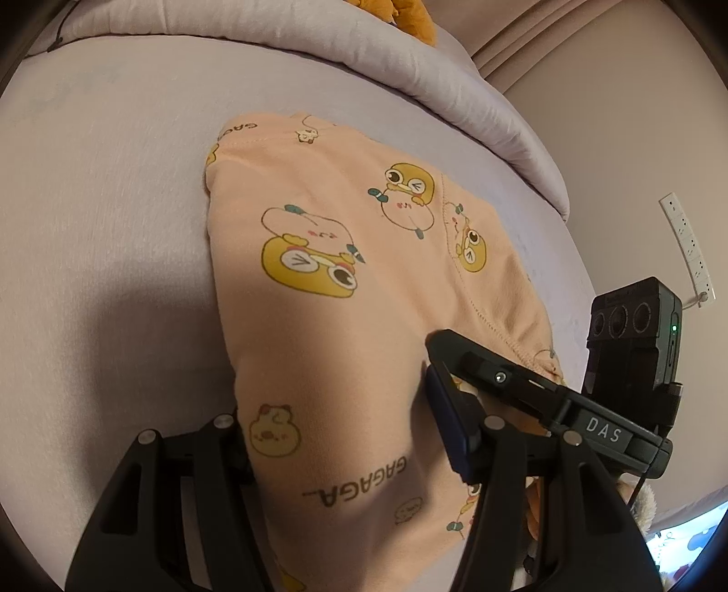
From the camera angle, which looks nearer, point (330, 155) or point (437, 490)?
point (437, 490)

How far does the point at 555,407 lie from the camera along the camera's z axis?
0.314 ft

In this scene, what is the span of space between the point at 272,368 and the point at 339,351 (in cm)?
2.0

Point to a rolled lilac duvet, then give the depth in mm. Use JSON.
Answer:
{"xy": [409, 77], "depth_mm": 258}

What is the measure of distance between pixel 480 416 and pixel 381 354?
0.126ft

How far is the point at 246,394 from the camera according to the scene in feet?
0.23

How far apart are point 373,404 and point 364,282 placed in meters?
0.04

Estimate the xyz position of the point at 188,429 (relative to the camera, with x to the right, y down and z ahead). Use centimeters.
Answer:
(-6.0, 4.5, 7.4)

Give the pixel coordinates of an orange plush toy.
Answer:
(409,22)

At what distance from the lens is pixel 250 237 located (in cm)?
9.2

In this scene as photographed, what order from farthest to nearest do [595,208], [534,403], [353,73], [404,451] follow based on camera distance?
[595,208] → [353,73] → [534,403] → [404,451]

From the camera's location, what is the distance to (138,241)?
8.3 cm

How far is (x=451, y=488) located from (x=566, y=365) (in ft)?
0.81

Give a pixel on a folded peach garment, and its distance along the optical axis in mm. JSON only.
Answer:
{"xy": [364, 318], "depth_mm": 92}

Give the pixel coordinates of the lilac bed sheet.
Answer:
(113, 181)

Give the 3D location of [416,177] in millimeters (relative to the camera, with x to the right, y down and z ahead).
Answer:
(31, -73, 157)

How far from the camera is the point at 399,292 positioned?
13.2cm

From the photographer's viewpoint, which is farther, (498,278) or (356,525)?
(498,278)

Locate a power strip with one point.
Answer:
(686, 241)

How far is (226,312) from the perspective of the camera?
3.27 inches

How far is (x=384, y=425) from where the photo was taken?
78mm

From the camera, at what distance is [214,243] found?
0.09 meters
